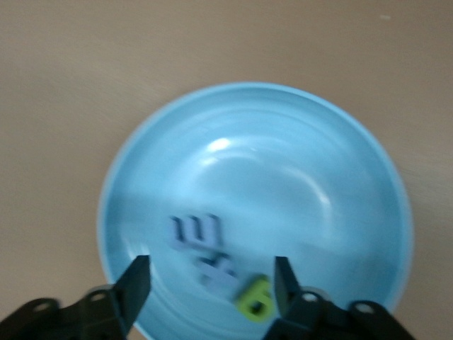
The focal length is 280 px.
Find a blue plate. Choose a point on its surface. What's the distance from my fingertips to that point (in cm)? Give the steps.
Where the fingertips would meet: at (211, 276), depth: about 16.4 cm
Blue plate: at (299, 184), depth: about 19.0 cm
Forward = object depth - fingertip depth = 19.0 - 16.4 = 2.6 cm
Right of the fingertips: about 6.0 cm
Down from the fingertips: about -5.4 cm
Straight-line distance = sqrt(forward^2 + right^2 + down^2) = sqrt(2.6^2 + 6.0^2 + (-5.4)^2) = 8.5 cm
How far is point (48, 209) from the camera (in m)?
0.212
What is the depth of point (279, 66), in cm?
18.9
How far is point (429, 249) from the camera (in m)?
0.194
